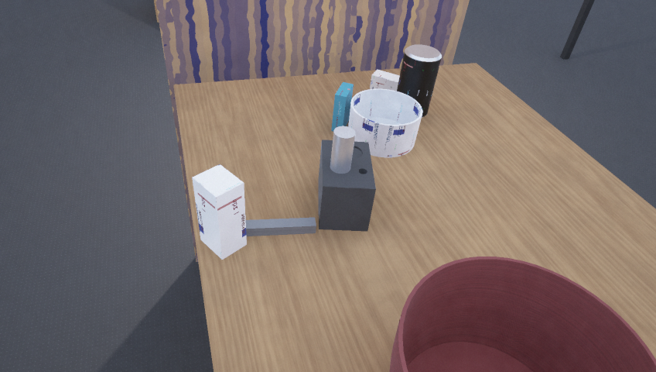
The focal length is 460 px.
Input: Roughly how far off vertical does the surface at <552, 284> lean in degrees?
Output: 1
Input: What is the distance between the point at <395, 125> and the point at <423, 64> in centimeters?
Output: 14.6
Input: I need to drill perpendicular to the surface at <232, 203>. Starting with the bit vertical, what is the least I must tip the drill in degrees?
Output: 90
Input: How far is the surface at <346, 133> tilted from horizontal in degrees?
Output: 0
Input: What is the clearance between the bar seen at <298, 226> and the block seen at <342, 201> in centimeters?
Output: 0.5
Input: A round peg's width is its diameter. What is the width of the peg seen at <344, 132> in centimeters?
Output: 2.7
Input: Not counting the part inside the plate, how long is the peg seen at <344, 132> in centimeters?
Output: 5.5
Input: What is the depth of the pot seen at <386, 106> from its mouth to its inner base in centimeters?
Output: 5.6
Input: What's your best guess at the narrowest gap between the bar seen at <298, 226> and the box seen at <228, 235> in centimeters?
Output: 0.7
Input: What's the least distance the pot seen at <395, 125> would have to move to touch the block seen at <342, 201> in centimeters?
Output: 7.6
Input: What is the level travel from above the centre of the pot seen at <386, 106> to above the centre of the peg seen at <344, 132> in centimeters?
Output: 21.1
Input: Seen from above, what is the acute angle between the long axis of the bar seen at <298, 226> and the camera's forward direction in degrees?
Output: 78
